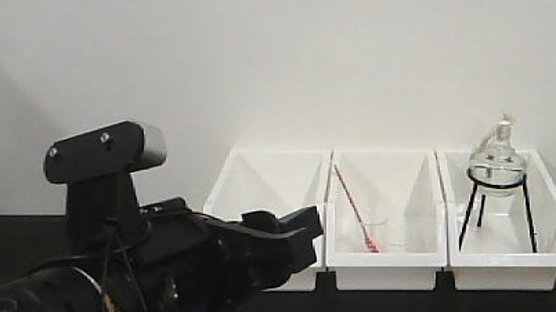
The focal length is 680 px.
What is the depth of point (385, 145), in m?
1.038
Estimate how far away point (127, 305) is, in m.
0.323
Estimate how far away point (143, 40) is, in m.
0.980
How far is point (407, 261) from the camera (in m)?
0.858
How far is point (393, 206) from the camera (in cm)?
107.4
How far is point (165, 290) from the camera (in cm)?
34.4
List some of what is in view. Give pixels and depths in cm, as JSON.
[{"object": "small glass beaker in bin", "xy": [375, 235], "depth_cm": 99.3}, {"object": "glass alcohol lamp", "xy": [498, 169], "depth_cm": 94.3}]
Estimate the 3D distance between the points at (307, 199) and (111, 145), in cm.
71.1
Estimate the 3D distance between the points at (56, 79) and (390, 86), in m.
0.494
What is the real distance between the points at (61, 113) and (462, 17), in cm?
61.5
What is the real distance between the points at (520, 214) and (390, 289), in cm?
27.9
